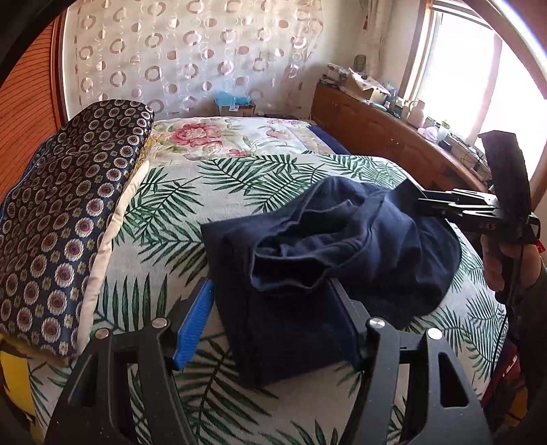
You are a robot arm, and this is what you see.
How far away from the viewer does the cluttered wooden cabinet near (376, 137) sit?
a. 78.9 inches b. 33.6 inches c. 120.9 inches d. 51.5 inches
d
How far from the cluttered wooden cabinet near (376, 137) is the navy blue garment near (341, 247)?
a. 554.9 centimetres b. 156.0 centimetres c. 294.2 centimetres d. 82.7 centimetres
b
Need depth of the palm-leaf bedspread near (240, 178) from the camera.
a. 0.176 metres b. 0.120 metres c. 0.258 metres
c
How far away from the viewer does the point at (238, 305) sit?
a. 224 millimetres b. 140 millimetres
b
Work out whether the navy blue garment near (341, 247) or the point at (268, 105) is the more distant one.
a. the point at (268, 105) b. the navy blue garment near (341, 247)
a
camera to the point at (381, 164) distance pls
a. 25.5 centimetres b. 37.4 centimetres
b
